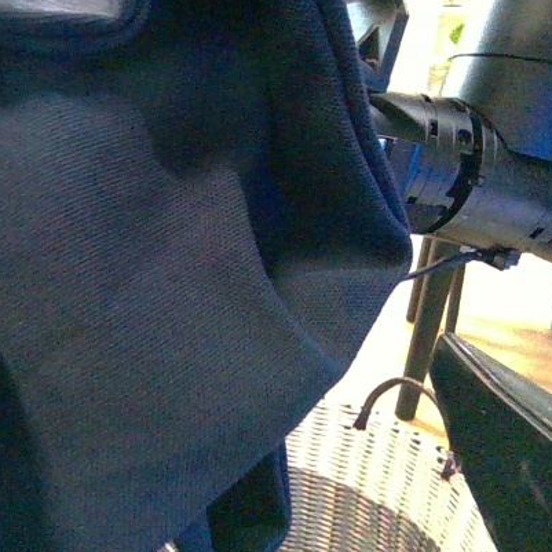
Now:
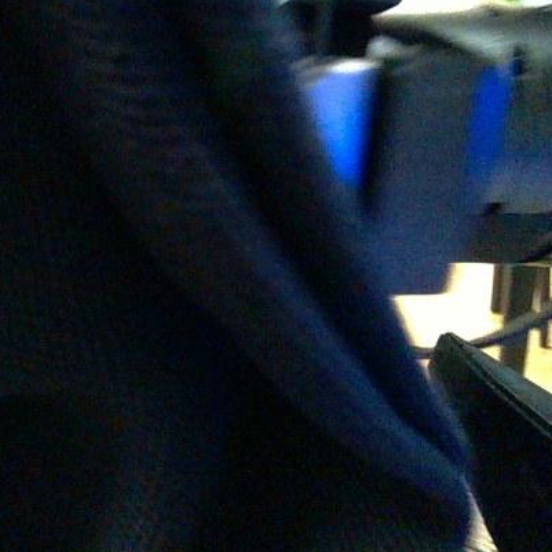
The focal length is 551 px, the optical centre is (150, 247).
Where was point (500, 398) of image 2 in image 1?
on the gripper
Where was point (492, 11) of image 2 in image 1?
[426, 98]
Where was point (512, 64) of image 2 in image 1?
[430, 129]
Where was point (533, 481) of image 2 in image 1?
on the gripper
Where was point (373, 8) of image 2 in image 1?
[368, 91]
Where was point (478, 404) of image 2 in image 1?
on the gripper
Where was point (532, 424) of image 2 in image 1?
on the gripper
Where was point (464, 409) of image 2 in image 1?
on the gripper
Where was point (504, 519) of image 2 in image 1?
on the gripper
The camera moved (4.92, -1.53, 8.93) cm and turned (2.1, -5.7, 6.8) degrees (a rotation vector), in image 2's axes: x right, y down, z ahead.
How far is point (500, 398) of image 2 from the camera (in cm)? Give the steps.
Match in image 1: it moves with the camera, so can't triangulate
Depth by eye ~ 8.0 cm
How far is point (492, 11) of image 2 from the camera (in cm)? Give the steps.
Match in image 1: (426, 98)
Lens distortion: small
With the camera's turn undone = (426, 98) rotated by (-2.1, 5.7, -6.8) degrees = (475, 76)
Disparity in y = 76 - 11 = 65 px
Pixels from centre = 76 - 247 = -171 px
Depth = (focal length * move down - pixels from centre * move ahead) / disparity = (551 * (-1.53) - (-171) * 8.93) / 65 = (-843.03 - (-1527.03)) / 65 = 684 / 65 = 10.5 cm
